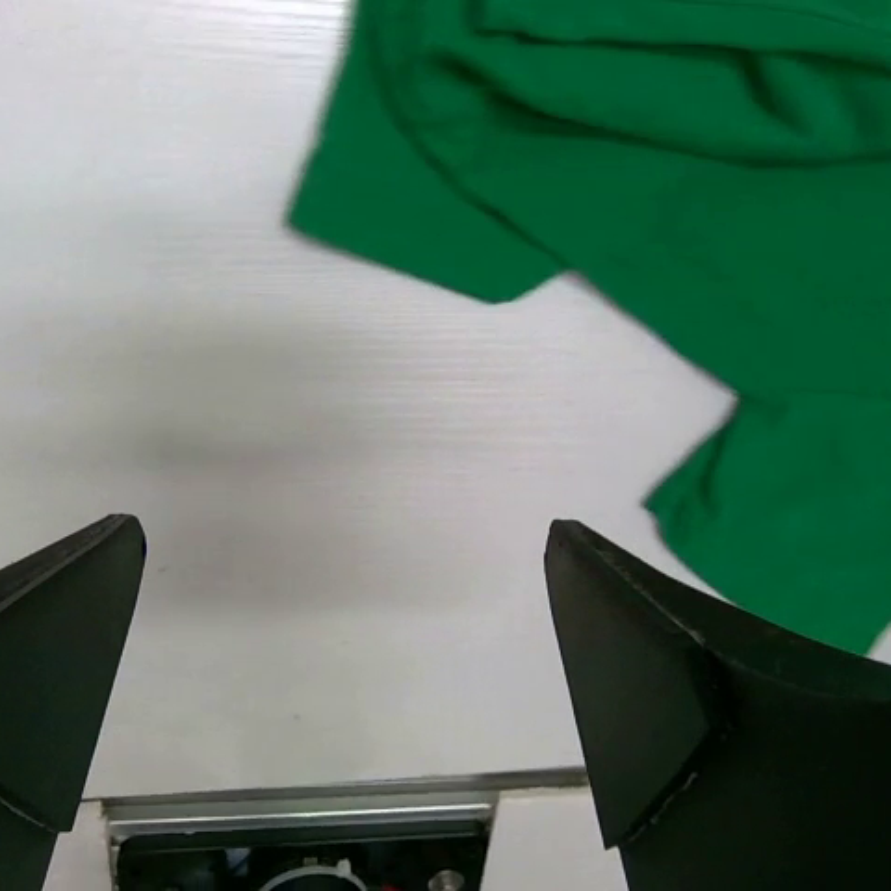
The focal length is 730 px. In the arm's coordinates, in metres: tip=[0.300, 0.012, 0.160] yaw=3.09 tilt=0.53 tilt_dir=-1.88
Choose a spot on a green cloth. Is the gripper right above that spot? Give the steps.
Green cloth: pixel (748, 167)
Where the gripper would land: (299, 358)
Error right in the picture ≈ 0.174 m
Error up in the picture ≈ 0.071 m
Picture right, in the arm's axes = (cos(yaw), sin(yaw)) = (cos(3.09), sin(3.09)) = (-0.999, 0.052)
Picture up, in the arm's axes = (-sin(yaw), cos(yaw)) = (-0.052, -0.999)
Move = error right · picture right + error up · picture up = 0.174 · (-0.999, 0.052) + 0.071 · (-0.052, -0.999) = (-0.178, -0.062) m
New position = tip + move = (0.300, 0.012) + (-0.178, -0.062) = (0.122, -0.050) m
Distance to move = √((-0.178)² + (-0.062)²) = 0.188 m
Lined up (within 0.02 m)? 0.188 ≥ 0.02, so no
